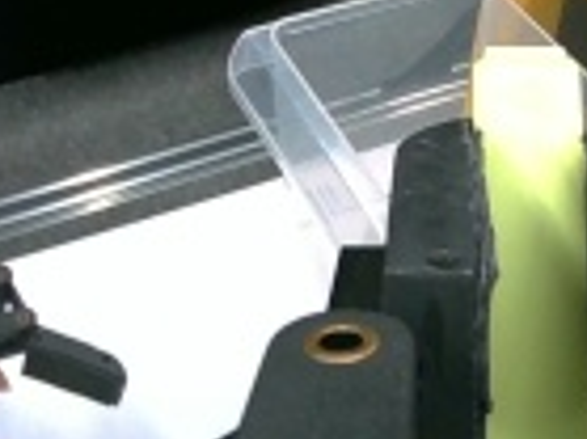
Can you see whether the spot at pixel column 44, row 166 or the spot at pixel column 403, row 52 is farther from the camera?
The spot at pixel column 44, row 166
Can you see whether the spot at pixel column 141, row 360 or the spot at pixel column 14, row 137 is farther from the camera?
The spot at pixel column 14, row 137
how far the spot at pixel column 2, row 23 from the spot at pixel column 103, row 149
0.8 ft
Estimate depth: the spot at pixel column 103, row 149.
5.2 ft
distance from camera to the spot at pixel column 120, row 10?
5.3 ft
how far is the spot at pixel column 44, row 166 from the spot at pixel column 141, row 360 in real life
3.6 ft
